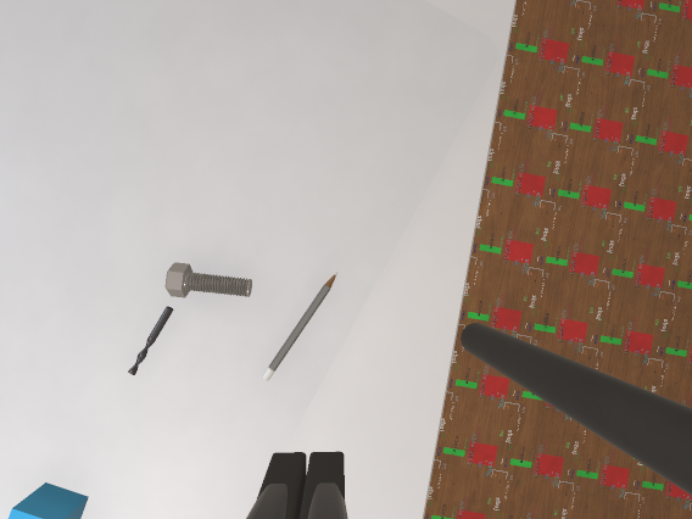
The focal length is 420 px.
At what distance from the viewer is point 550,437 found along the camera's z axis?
1218 mm

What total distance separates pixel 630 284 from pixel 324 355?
120.8 centimetres

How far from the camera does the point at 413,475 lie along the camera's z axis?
373 millimetres

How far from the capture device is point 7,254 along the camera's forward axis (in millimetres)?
360

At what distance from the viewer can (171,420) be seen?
0.36 m

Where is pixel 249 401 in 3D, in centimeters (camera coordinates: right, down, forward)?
(-8.5, 12.4, 36.6)

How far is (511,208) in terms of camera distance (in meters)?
1.22

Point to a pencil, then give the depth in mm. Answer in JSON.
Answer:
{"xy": [299, 328], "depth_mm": 362}

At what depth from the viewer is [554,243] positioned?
122.4 cm

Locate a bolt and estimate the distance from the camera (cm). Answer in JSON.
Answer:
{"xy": [199, 282], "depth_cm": 34.7}

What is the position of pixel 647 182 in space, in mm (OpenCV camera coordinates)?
(879, -226, 1236)

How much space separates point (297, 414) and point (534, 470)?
113.4 cm

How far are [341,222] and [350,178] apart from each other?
39 millimetres

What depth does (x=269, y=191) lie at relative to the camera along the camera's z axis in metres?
0.37

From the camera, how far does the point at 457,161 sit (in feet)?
1.24

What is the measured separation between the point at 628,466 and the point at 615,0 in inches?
53.35
